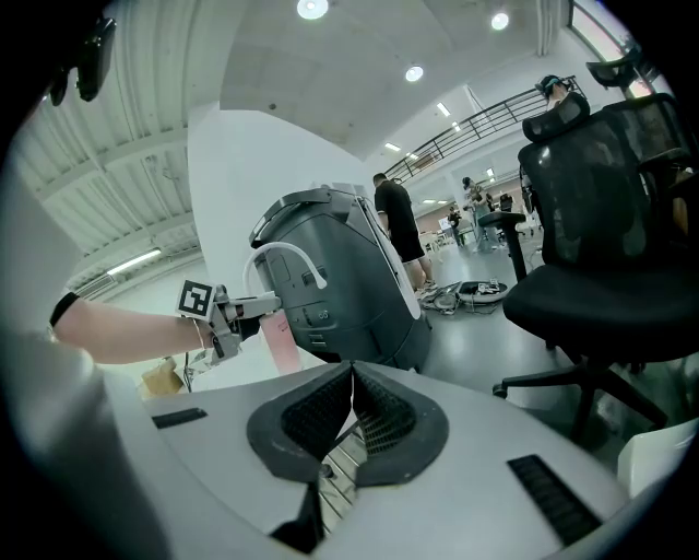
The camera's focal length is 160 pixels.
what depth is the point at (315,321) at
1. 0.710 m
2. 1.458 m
1. 0.710 m
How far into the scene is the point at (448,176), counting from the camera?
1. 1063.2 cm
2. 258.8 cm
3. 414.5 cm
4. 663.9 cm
3. 414.5 cm
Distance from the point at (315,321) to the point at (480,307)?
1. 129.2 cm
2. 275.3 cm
1. 129.2 cm
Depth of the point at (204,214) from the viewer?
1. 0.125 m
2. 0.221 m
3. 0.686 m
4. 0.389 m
3. 0.686 m
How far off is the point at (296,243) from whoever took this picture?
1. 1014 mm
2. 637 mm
2. 637 mm
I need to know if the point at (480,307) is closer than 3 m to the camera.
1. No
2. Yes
2. Yes
